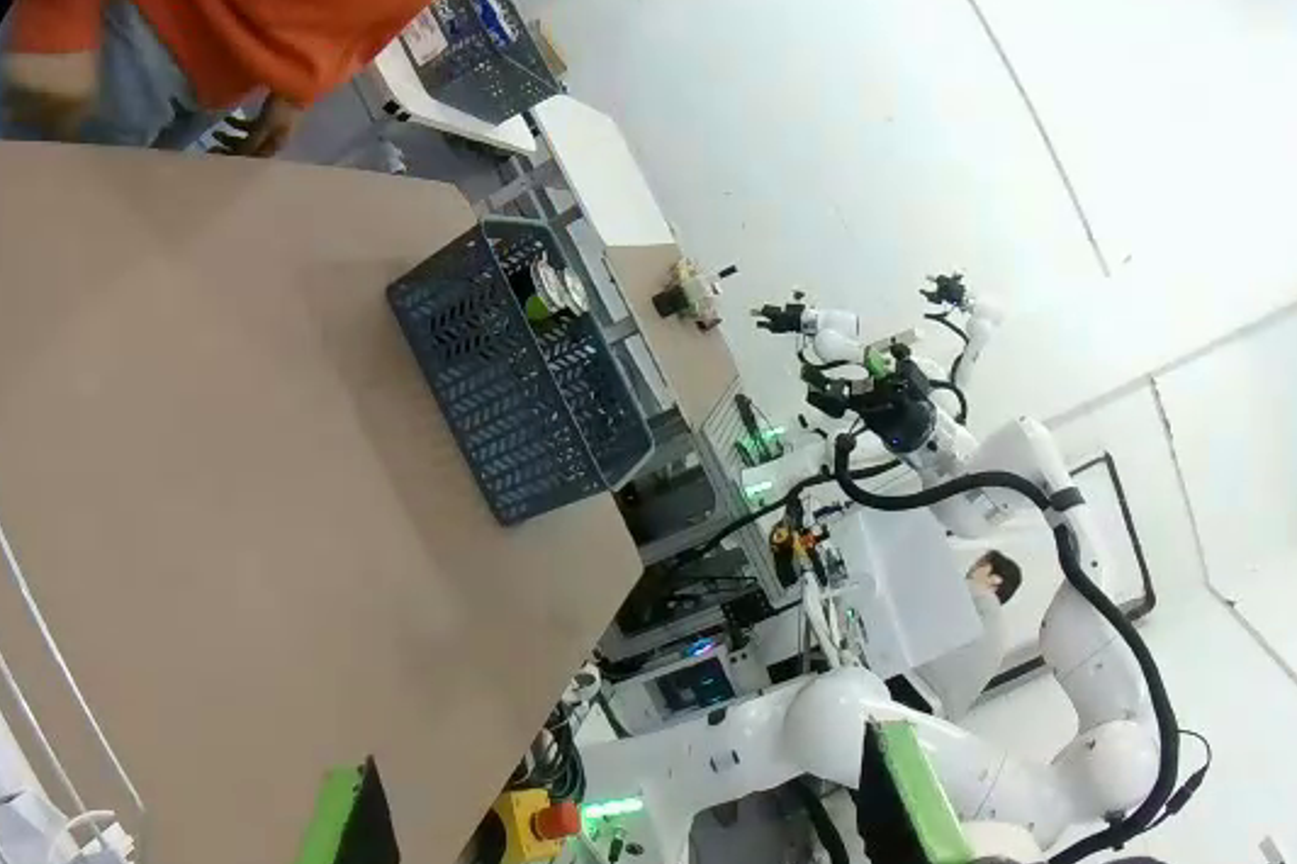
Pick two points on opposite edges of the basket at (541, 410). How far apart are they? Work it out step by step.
Actual size ≈ 28.1 cm
Opposite edges: (456, 240), (584, 497)
Size in the image = √((584 - 456)² + (497 - 240)²) = 287 px
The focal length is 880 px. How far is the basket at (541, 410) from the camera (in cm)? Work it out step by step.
Distance = focal length · actual size / size in the image = 880 · 28.1 / 287 = 86.2 cm
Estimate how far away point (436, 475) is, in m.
0.819
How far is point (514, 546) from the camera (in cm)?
90.4
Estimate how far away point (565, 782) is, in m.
1.032
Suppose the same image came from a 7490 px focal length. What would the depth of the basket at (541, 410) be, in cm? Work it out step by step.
Distance = focal length · actual size / size in the image = 7490 · 28.1 / 287 = 733.3 cm
